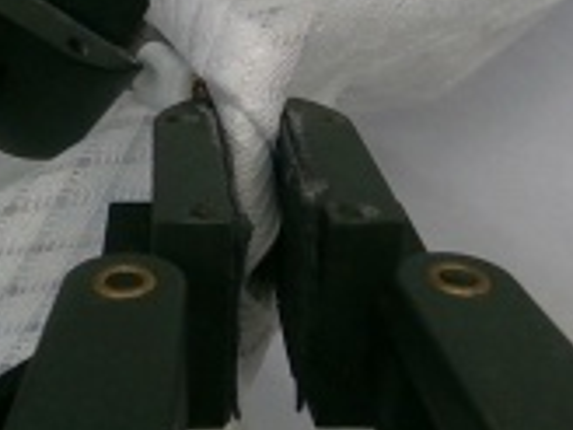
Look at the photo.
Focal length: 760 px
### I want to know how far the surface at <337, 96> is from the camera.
14.3 cm

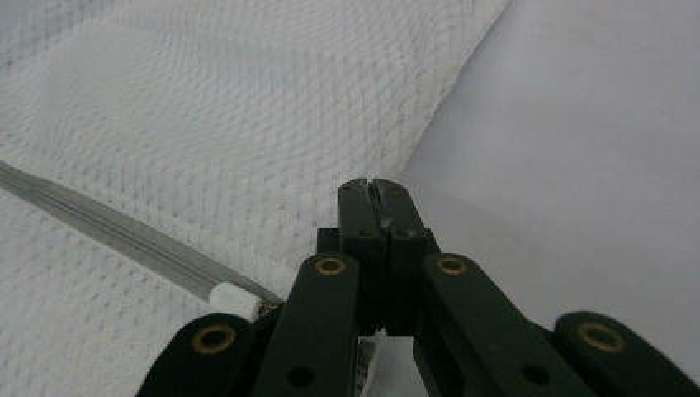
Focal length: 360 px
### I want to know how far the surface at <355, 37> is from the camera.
18.5 cm

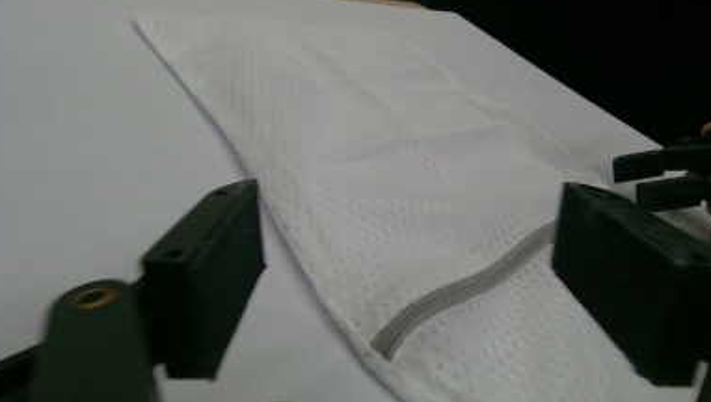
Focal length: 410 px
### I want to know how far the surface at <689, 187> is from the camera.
30.6 cm

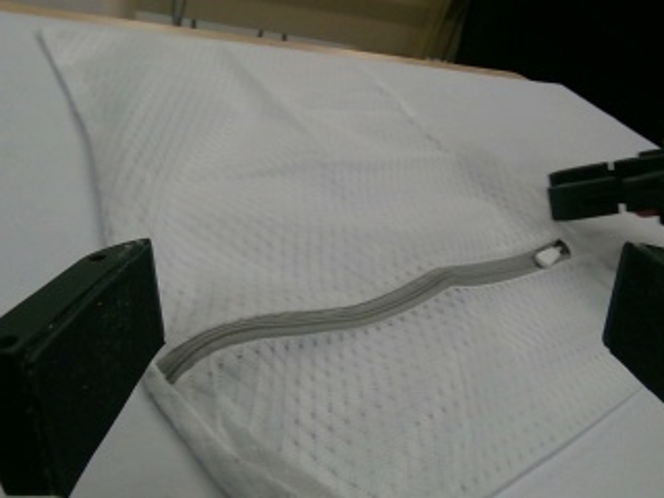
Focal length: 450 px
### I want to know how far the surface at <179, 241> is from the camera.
22.9 cm

